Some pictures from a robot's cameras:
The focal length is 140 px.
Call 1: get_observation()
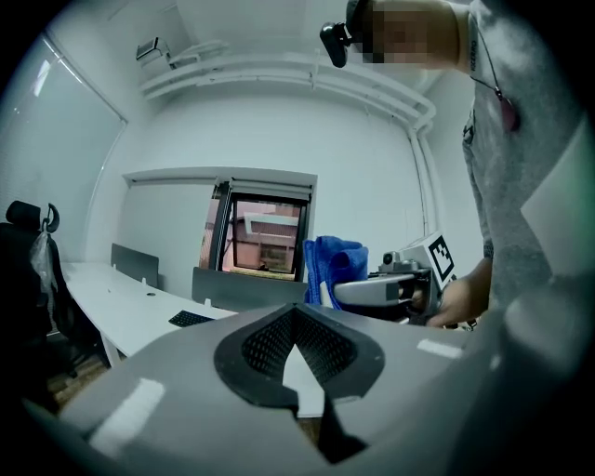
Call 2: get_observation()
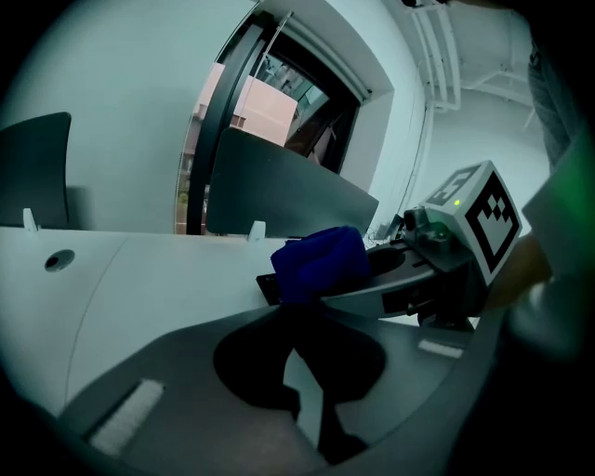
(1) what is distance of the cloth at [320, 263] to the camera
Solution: About 10 cm.
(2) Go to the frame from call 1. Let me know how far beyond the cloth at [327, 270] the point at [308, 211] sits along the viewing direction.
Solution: About 107 cm.
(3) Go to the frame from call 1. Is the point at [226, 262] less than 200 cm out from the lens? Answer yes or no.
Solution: Yes.
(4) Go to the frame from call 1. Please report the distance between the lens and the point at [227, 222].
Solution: About 119 cm.
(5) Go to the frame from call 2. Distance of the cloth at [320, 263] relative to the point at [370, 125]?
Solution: About 103 cm.
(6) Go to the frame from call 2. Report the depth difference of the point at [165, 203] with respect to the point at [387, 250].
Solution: About 20 cm.
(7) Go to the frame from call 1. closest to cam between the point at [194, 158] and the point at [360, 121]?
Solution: The point at [194, 158].
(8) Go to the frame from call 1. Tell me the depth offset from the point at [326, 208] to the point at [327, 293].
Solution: About -83 cm.
